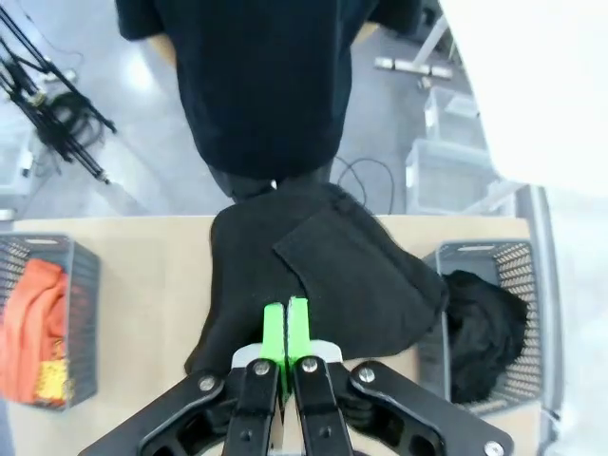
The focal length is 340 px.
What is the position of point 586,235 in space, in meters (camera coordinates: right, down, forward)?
(1.485, -0.007, 1.375)

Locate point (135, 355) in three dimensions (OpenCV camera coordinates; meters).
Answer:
(-0.308, 0.219, 0.558)

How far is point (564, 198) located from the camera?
154.7 centimetres

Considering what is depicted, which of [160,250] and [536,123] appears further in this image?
[536,123]

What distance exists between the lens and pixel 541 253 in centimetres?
167.3

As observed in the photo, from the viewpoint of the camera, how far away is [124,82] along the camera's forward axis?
1.703 m

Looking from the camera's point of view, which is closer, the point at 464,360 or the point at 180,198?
the point at 464,360

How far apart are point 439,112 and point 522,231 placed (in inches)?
52.24

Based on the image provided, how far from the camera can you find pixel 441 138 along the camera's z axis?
173.4cm

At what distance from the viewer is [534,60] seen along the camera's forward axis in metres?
0.856

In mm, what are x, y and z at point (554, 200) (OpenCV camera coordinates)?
(1468, -208, 1640)

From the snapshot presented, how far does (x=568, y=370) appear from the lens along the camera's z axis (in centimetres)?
136.9

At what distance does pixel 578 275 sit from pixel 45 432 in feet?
7.301

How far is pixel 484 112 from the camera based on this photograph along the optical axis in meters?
0.766

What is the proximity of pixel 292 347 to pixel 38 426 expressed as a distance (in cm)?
76.6

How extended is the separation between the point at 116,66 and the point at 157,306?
6.093ft

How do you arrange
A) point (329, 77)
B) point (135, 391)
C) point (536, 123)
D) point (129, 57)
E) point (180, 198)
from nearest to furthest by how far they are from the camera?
point (329, 77) < point (135, 391) < point (536, 123) < point (180, 198) < point (129, 57)

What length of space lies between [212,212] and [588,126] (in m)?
1.572

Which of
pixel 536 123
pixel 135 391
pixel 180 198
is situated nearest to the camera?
pixel 135 391

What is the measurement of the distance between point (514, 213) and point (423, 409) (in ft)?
6.494

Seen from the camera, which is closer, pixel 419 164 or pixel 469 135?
pixel 419 164

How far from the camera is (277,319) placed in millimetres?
129

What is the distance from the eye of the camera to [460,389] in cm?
54.3
